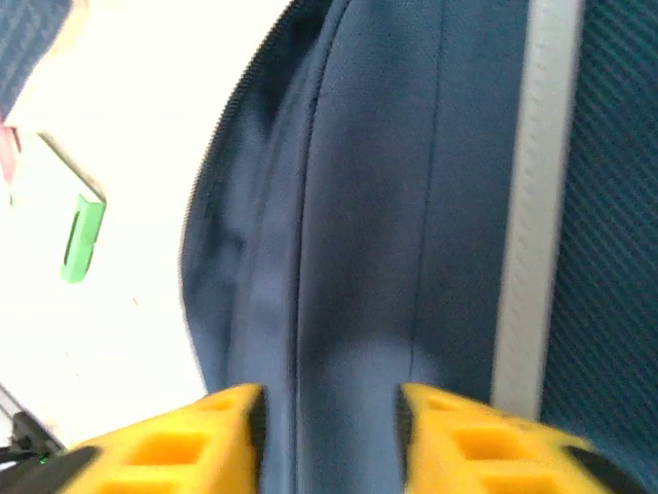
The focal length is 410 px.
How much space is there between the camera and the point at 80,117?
1.245 feet

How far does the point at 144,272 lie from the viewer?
1.127 ft

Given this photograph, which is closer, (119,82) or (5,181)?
(119,82)

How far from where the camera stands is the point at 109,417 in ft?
1.29

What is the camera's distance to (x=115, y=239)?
1.191ft

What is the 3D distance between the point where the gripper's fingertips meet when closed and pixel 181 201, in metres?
0.26

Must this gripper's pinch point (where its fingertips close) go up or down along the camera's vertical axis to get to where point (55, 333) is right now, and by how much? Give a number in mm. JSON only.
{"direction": "down", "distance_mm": 56}

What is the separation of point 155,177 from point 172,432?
293mm

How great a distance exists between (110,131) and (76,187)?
0.204ft

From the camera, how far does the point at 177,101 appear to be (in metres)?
0.30

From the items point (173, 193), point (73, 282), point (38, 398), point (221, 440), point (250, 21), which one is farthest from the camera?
point (38, 398)

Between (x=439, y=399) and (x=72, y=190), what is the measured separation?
394 mm

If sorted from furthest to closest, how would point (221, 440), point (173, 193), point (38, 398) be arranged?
point (38, 398) → point (173, 193) → point (221, 440)

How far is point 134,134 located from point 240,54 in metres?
0.13

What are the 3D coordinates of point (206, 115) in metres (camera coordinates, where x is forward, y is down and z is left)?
(0.289, -0.097, 0.088)

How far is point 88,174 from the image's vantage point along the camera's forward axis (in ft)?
1.25

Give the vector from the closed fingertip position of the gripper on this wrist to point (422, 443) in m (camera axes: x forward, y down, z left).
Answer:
(-0.020, 0.000, -0.016)

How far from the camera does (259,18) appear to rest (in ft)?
0.84

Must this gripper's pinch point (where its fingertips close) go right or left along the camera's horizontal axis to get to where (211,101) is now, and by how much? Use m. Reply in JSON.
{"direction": "left", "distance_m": 0.084}

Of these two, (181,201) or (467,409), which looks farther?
(181,201)

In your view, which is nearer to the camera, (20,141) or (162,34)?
(162,34)

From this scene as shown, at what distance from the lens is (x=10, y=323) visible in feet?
1.67

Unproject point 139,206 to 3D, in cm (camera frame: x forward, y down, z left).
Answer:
(34.0, -3.8, 16.1)

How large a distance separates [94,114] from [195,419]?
1.261 ft

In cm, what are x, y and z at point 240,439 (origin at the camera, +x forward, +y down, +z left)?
(7.5, 3.5, 1.7)

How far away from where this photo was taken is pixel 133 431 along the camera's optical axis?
6.9 centimetres
